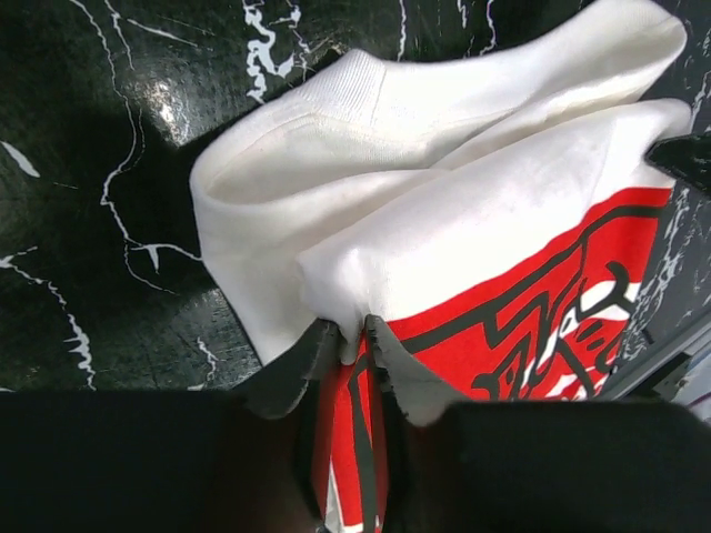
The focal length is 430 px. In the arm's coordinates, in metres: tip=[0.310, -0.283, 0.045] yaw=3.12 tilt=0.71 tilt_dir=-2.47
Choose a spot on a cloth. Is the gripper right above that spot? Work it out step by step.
Cloth: pixel (474, 200)
Spot straight below the gripper: (351, 326)
Error right in the picture ≈ 0.053 m
Error up in the picture ≈ 0.037 m
Picture right, in the arm's axes = (cos(yaw), sin(yaw)) = (cos(3.12), sin(3.12)) = (-1.000, 0.022)
Picture up, in the arm's axes = (-sin(yaw), cos(yaw)) = (-0.022, -1.000)
Move = error right * picture right + error up * picture up = 0.053 * (-1.000, 0.022) + 0.037 * (-0.022, -1.000) = (-0.054, -0.036) m
Target = tip + move = (0.310, -0.283) + (-0.054, -0.036) = (0.256, -0.319) m
Distance to move = sqrt((-0.054)^2 + (-0.036)^2) = 0.065 m
Lined up (within 0.02 m)? 0.065 >= 0.02, so no
